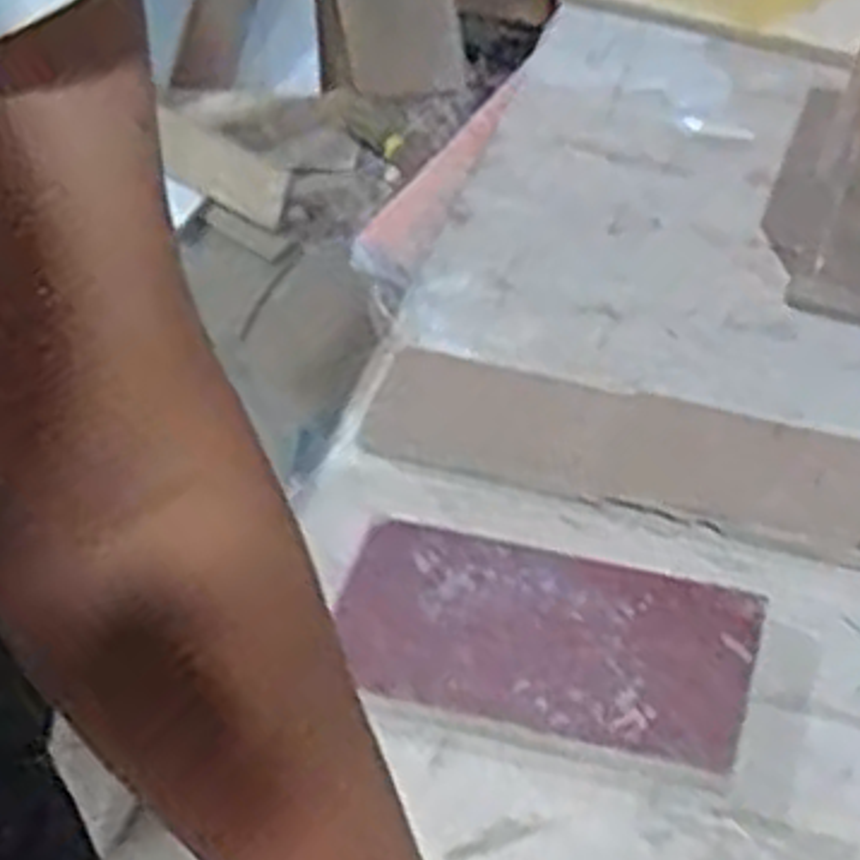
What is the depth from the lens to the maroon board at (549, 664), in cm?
61.5
